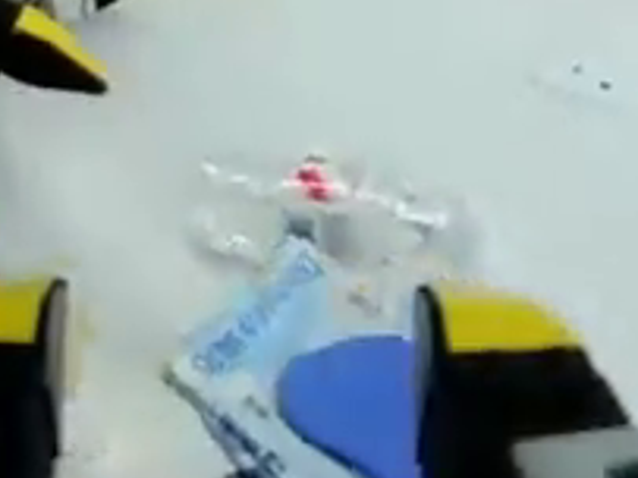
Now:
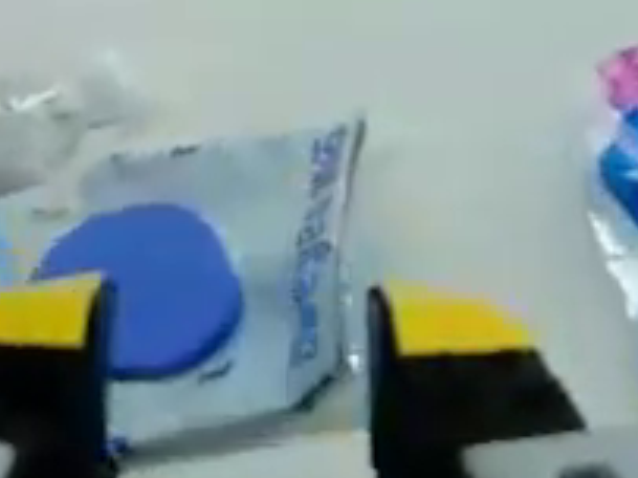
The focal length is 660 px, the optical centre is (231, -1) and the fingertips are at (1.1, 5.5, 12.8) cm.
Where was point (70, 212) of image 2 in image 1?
[382, 317]
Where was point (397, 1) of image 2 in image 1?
out of view
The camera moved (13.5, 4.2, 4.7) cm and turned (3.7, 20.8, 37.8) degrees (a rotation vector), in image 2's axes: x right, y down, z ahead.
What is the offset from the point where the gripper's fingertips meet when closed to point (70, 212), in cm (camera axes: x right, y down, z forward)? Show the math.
In image 1: (382, 317)
Lens distortion: too large to triangulate
Estimated depth ≈ 28.2 cm
Right of the camera ≈ -7.3 cm
Down from the camera ≈ 9.6 cm
From the fingertips = (right, down, depth) - fingertips = (-7.3, 9.6, 28.2) - (1.1, 5.5, 12.8) = (-8.4, 4.1, 15.4) cm
Is that point where the fingertips would close? no
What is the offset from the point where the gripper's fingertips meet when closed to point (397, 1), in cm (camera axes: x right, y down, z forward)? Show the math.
In image 1: out of view, so can't triangulate
Estimated depth ≈ 28.5 cm
Right of the camera = (x - centre x) · depth / focal length = (397 - 231) · 28.5 / 660 = 7.2 cm
Down from the camera = (y - centre y) · depth / focal length = (1 - (-1)) · 28.5 / 660 = 0.1 cm
From the fingertips = (right, down, depth) - fingertips = (7.2, 0.1, 28.5) - (1.1, 5.5, 12.8) = (6.1, -5.4, 15.7) cm
Is that point where the fingertips would close? no
